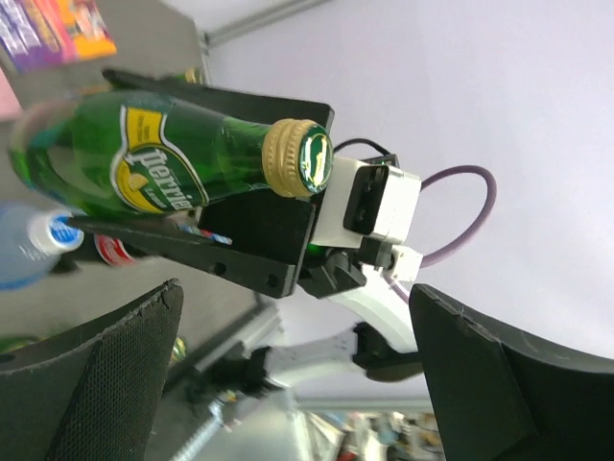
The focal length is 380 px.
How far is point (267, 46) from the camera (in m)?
0.938
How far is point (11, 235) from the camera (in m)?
0.289
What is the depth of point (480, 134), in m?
0.814
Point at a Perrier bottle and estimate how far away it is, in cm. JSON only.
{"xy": [118, 153], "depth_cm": 16.4}
